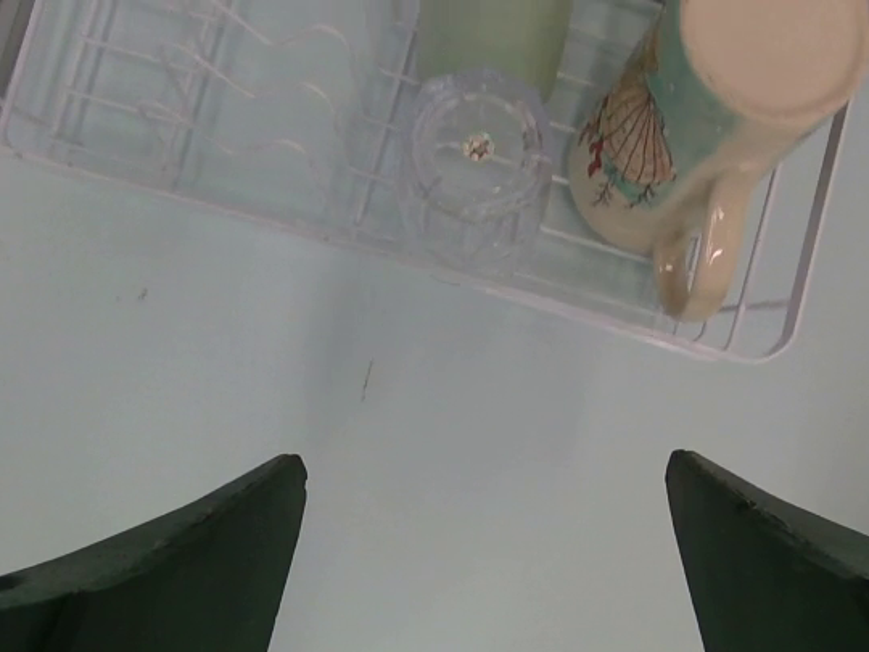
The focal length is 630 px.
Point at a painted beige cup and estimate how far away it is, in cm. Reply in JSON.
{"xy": [728, 81], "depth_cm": 22.1}
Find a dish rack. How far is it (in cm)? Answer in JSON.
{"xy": [248, 108], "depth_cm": 36.5}
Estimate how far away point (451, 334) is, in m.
0.371
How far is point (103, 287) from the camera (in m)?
0.358
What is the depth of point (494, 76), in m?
0.269
